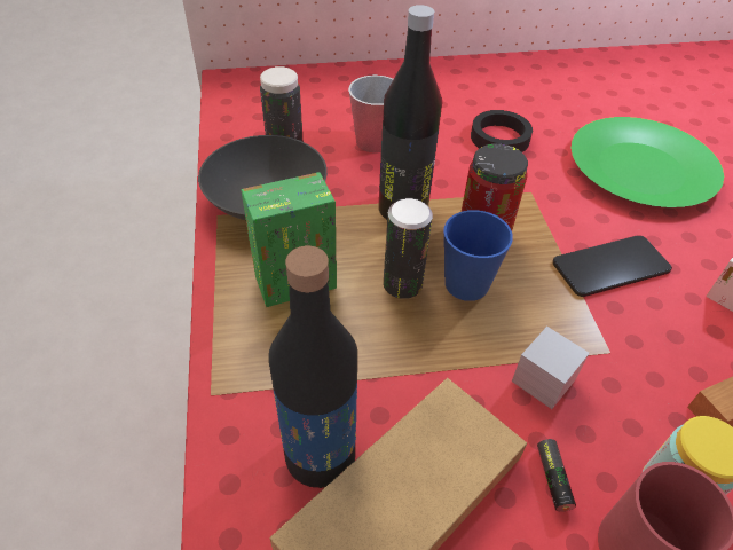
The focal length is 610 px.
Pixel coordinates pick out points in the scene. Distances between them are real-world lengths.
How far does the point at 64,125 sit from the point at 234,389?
2.20m

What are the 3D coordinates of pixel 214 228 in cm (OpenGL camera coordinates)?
(-22.1, 6.8, -88.1)

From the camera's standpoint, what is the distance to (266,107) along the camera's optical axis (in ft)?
3.07

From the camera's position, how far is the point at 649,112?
1116 millimetres

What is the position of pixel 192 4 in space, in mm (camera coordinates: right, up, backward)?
(-311, 486, -1086)

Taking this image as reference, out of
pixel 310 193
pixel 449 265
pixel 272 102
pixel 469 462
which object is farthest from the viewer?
pixel 272 102

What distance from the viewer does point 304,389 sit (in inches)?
19.18

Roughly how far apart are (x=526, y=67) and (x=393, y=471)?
918 millimetres

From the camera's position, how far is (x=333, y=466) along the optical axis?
0.60m

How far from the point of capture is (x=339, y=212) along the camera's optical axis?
0.91 meters

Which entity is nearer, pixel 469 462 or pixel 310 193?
pixel 469 462

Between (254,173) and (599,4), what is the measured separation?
0.79m

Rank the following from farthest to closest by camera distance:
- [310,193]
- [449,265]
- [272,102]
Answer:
[272,102] > [449,265] > [310,193]

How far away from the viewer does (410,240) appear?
2.341 ft

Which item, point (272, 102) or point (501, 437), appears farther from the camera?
point (272, 102)

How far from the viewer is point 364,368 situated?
72.5 centimetres

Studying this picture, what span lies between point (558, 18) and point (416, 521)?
104.7 cm

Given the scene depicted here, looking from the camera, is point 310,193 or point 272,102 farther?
point 272,102

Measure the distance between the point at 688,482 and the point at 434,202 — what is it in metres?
0.52

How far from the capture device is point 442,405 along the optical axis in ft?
2.14

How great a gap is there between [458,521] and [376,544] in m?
0.09

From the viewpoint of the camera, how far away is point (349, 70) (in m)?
1.19

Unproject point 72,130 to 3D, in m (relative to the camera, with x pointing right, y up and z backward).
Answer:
(-1.191, 0.587, -2.453)
